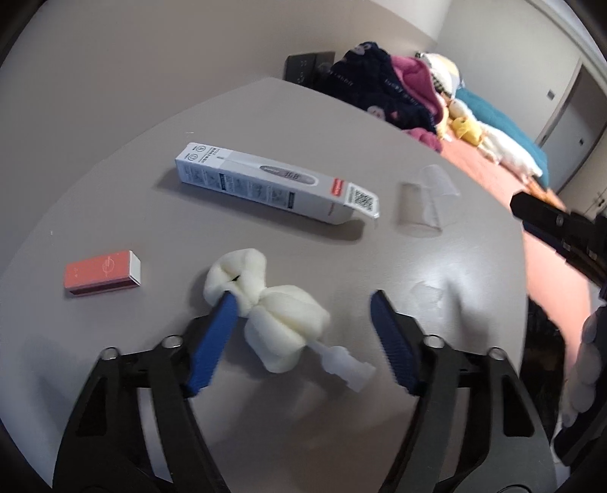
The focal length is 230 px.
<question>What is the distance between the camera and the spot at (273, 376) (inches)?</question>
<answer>Maybe 4.6 in.</answer>
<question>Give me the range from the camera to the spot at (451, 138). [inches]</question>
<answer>It's about 37.5 in away.</answer>
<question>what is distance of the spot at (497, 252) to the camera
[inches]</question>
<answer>It's 7.9 in away.</answer>
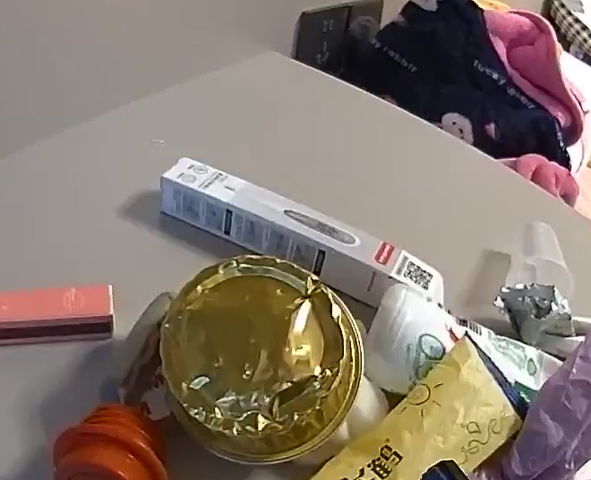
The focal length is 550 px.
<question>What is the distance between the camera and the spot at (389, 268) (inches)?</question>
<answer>Maybe 11.1 in.</answer>
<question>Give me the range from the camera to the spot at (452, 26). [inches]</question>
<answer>It's about 22.8 in away.</answer>
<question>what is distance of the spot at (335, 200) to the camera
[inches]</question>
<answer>It's 14.4 in away.</answer>
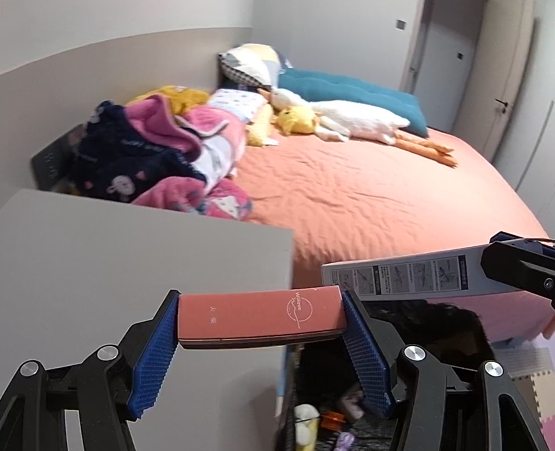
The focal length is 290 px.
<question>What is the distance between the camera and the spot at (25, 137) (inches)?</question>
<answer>Maybe 13.8 in.</answer>
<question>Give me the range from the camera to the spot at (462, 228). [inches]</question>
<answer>It's about 37.3 in away.</answer>
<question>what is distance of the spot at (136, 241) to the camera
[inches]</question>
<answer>It's 12.6 in away.</answer>
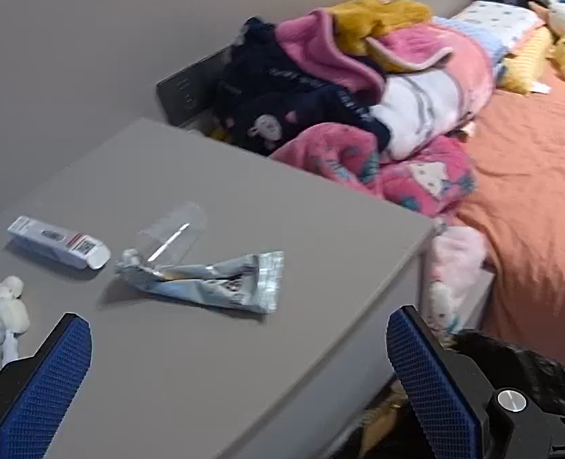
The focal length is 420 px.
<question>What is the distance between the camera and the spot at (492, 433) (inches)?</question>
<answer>Maybe 3.0 in.</answer>
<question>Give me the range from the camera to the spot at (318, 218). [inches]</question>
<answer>It's about 14.4 in away.</answer>
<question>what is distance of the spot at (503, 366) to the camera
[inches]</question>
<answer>It's 12.6 in away.</answer>
